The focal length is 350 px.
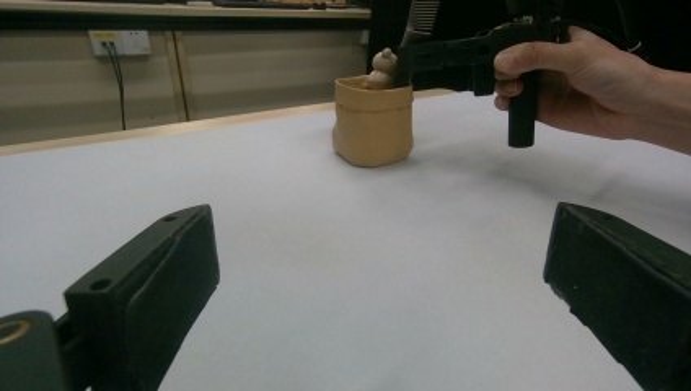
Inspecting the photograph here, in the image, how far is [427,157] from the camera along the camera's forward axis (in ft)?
1.256

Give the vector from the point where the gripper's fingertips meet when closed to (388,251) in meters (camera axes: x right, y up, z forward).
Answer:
(0.019, -0.032, 0.127)

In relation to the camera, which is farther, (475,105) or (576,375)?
(475,105)

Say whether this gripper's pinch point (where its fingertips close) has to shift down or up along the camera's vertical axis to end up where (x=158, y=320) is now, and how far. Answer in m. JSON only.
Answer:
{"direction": "down", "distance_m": 0.017}

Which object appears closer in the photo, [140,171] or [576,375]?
[576,375]

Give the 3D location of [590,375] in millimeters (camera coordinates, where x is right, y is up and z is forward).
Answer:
(117, -86, 166)

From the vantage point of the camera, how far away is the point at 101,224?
0.250 metres

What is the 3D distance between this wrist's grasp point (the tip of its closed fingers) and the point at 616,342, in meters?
0.065

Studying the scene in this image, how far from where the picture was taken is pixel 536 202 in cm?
30.9

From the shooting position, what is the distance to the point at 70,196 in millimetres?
280

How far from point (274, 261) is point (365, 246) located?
6.2 centimetres

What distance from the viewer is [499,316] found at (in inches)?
7.65

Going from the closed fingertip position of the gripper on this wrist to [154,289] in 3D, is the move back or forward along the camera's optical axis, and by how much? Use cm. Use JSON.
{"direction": "back", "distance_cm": 4.7}

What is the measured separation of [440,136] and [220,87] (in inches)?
50.55

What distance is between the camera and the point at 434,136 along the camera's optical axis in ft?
1.449

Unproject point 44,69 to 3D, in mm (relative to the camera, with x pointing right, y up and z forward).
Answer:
(-970, 408, 1134)

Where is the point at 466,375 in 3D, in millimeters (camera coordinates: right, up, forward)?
(57, -84, 162)

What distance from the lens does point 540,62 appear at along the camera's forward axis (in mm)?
272

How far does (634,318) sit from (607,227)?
1.8 centimetres

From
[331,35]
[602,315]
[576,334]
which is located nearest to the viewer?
[602,315]

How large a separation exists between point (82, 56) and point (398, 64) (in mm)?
1298

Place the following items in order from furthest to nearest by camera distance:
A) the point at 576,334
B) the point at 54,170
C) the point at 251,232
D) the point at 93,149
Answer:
the point at 93,149
the point at 54,170
the point at 251,232
the point at 576,334

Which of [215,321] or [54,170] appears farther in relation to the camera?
[54,170]

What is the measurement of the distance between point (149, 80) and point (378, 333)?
1.450 m

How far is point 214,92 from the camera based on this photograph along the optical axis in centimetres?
148.1

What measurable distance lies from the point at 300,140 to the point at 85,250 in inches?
9.28

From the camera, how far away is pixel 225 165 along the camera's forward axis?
1.117ft
